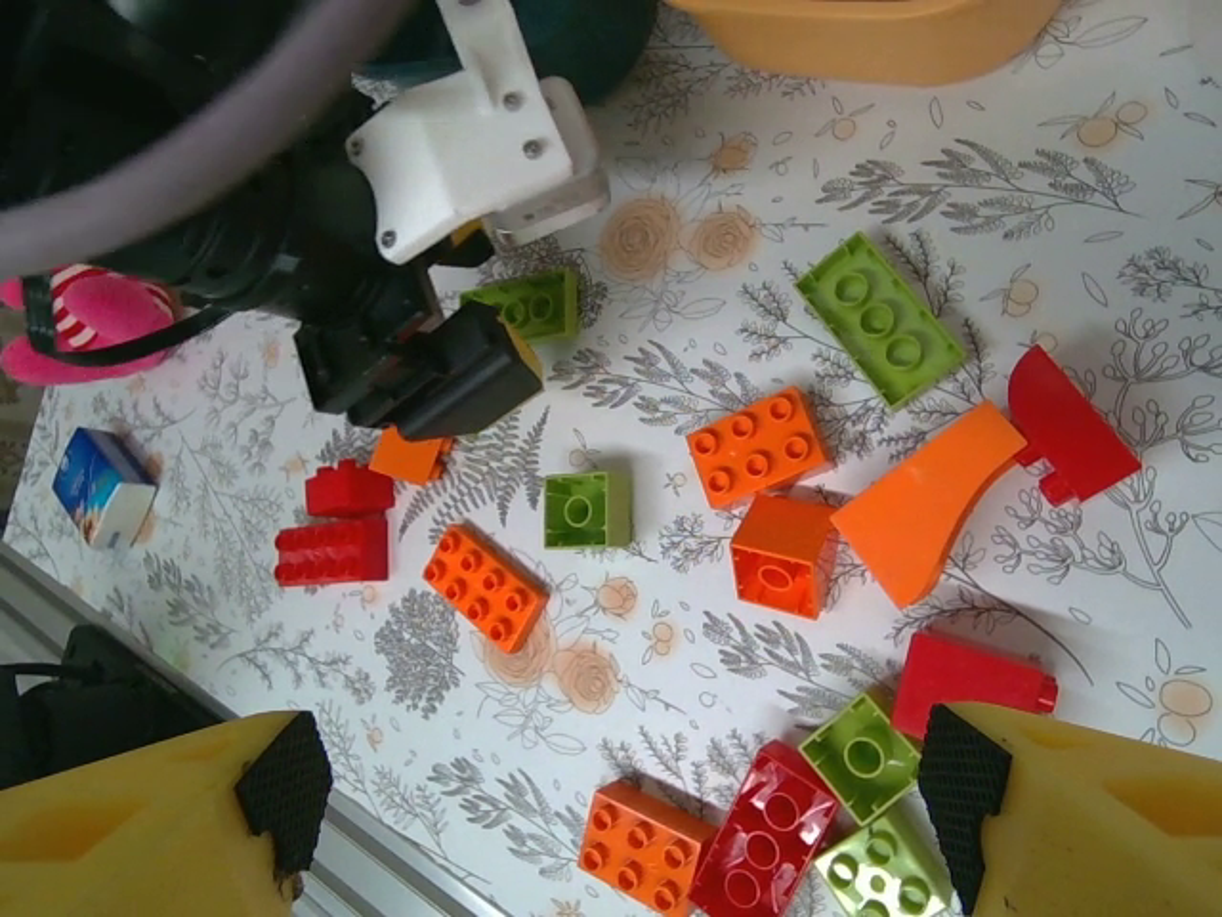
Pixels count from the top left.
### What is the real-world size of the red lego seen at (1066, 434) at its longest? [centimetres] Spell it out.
Four centimetres

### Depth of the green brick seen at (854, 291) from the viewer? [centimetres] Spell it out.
Twenty-eight centimetres

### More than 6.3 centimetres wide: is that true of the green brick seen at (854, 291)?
No

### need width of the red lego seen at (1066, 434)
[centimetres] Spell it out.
Three centimetres

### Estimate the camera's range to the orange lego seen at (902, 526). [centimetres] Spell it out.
Twenty-four centimetres

